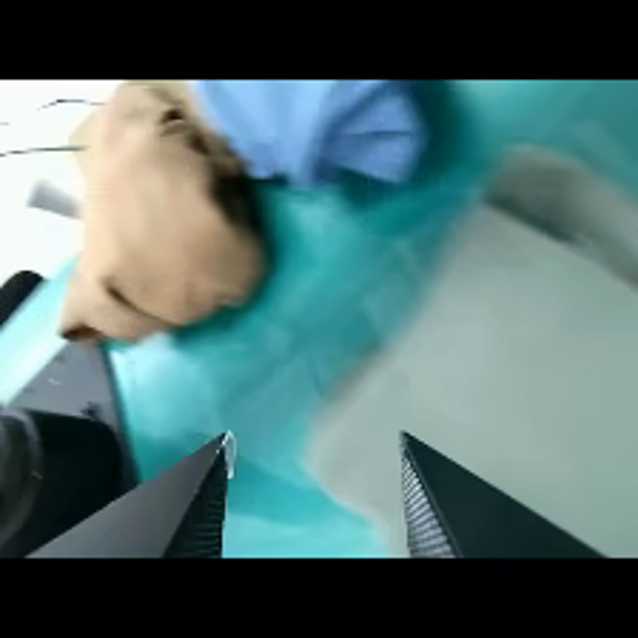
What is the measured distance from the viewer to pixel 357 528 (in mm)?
357

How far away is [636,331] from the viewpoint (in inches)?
11.27

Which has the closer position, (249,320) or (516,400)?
(516,400)

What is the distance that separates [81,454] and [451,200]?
1.011ft

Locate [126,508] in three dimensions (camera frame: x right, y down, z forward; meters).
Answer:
(-0.028, 0.028, 0.120)

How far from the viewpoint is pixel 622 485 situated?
0.902ft

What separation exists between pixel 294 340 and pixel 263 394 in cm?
4.1

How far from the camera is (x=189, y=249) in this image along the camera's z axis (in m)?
0.41

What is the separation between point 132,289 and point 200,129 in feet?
0.36

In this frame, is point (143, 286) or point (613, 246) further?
point (143, 286)

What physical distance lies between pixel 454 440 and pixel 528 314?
71 mm

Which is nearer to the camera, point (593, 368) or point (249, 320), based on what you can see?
point (593, 368)

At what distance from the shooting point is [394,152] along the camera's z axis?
0.35 meters

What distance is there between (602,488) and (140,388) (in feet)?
1.12

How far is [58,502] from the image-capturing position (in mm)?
450

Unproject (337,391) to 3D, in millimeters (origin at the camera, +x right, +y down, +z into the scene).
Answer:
(36, 22, 386)

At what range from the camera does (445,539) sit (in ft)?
0.45

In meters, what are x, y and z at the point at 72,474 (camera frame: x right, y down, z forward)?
(-0.145, 0.085, 0.463)

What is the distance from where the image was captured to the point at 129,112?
0.42 m

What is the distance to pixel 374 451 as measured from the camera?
0.36 meters

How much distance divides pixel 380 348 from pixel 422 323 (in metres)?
0.03
